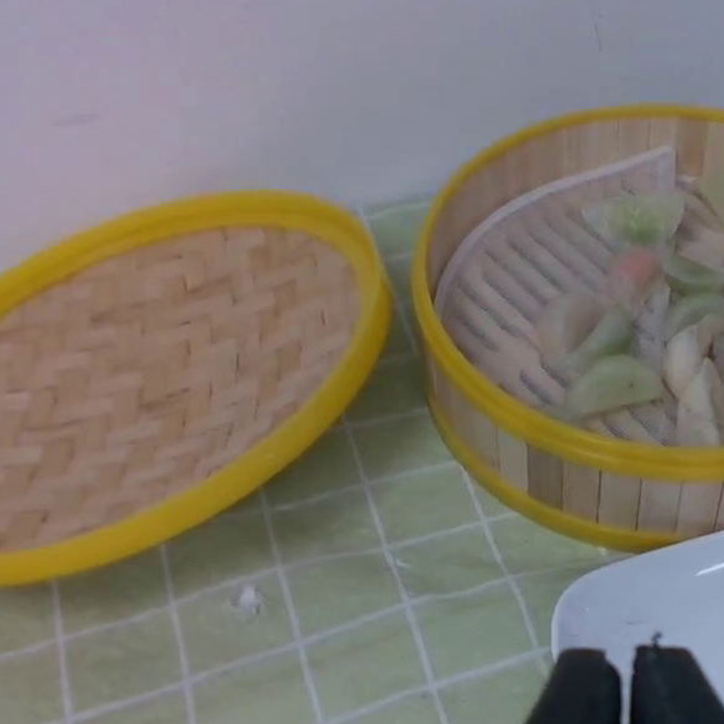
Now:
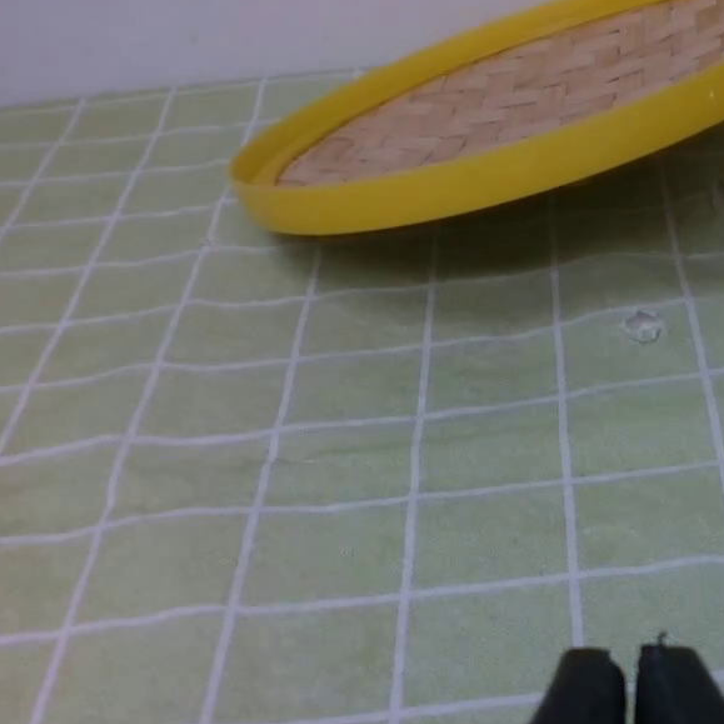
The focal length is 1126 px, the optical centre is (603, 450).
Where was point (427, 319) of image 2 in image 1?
[55, 612]
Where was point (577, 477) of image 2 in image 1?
out of view
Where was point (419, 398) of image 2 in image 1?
[64, 699]
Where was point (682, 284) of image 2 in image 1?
[272, 548]
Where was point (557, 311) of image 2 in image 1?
[170, 589]
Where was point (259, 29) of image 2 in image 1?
out of view
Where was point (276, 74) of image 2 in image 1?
out of view
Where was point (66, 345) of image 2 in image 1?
out of view
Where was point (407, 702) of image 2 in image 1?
out of view
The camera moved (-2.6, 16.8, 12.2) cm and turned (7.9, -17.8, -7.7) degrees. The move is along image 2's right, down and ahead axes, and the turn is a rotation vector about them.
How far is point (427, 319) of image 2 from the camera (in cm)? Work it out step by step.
Match in image 1: (55, 612)
Lens distortion: small
Without the rotation = (55, 612) rotated by (-7.9, 17.8, 7.7) degrees = (408, 704)
Disparity in y = 704 − 319 = 385 px
Pixels from centre = 704 − 450 = 254 px
Depth = (focal length × move down − pixels from centre × move ahead) ÷ disparity = (1126 × 16.8 − 254 × 12.2) ÷ 385 = (18916.8 − 3098.8) ÷ 385 = 15818 ÷ 385 = 41.1 cm
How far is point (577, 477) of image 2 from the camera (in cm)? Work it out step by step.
Match in image 1: out of view, so can't triangulate
Estimated depth ≈ 34.3 cm
